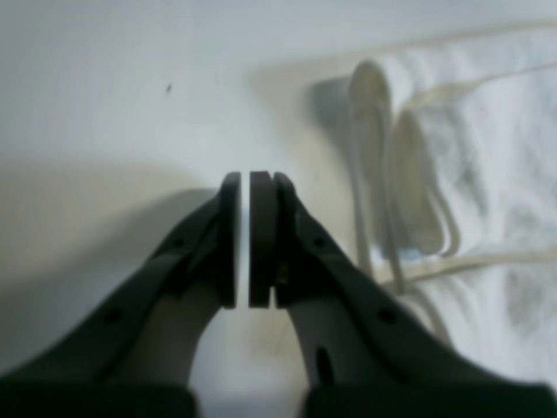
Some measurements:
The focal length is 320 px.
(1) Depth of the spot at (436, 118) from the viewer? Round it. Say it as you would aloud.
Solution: thirteen centimetres
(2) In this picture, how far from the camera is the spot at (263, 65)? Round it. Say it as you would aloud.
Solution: thirteen centimetres
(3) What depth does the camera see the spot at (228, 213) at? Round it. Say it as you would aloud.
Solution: ten centimetres
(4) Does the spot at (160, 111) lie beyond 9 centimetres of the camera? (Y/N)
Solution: Y
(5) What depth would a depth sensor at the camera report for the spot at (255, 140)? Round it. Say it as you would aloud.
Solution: thirteen centimetres
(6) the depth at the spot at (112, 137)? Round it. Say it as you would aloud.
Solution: thirteen centimetres
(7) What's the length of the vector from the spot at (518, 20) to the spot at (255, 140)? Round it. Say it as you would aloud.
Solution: twelve centimetres
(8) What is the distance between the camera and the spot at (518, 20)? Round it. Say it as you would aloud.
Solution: fourteen centimetres
